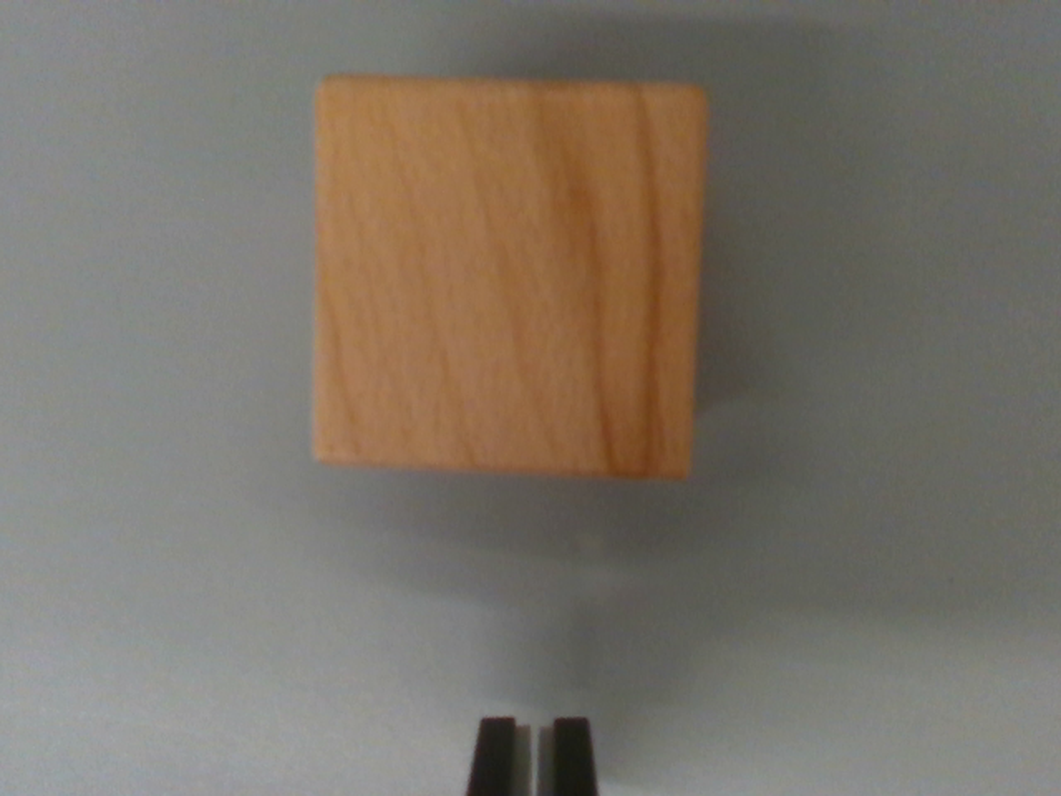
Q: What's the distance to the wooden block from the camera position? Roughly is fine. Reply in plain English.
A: Roughly 4 inches from the viewpoint.
